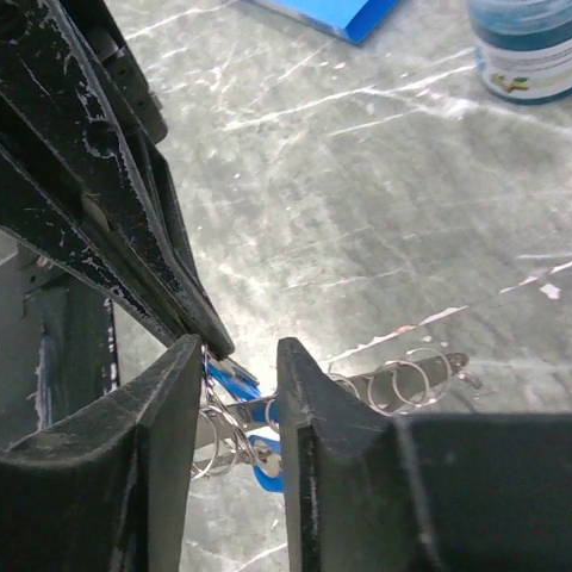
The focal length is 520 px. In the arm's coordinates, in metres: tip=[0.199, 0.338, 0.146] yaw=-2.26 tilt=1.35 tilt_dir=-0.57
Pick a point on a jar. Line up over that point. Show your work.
Jar: at (542, 38)
Going straight down, the gripper lands at: (374, 424)
Offset right in the picture ≈ 0.110 m
Offset up in the picture ≈ 0.156 m
Picture right, in the arm's axes = (cos(yaw), sin(yaw)) = (cos(-2.26), sin(-2.26)) = (-0.636, -0.772)
Picture up, in the arm's axes = (-sin(yaw), cos(yaw)) = (0.772, -0.636)
Move = offset right * picture right + offset up * picture up = 0.110 * (-0.636, -0.772) + 0.156 * (0.772, -0.636) = (0.050, -0.184) m
Target = tip + move = (0.199, 0.338) + (0.050, -0.184) = (0.249, 0.154) m
Length of the move = sqrt(0.050^2 + (-0.184)^2) = 0.191 m
Lined up already (within 0.02 m)? 0.191 >= 0.02, so no
